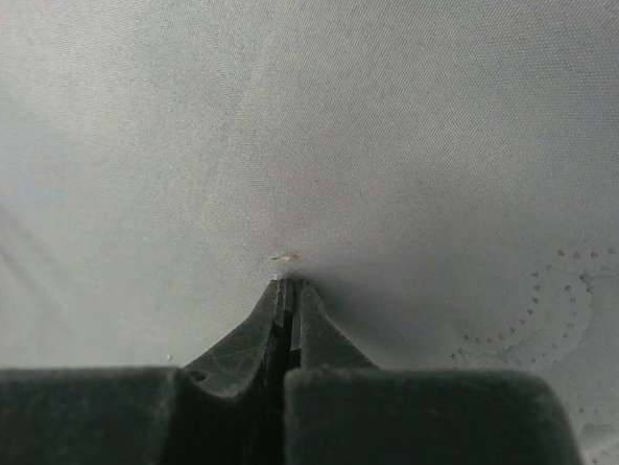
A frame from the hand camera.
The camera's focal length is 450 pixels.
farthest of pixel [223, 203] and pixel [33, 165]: Pixel [33, 165].
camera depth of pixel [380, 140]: 12.2 cm.
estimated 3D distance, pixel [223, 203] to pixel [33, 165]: 8.4 cm.
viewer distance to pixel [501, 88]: 10.6 cm.
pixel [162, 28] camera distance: 13.1 cm.
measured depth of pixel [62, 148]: 16.6 cm.
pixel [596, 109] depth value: 10.0 cm.
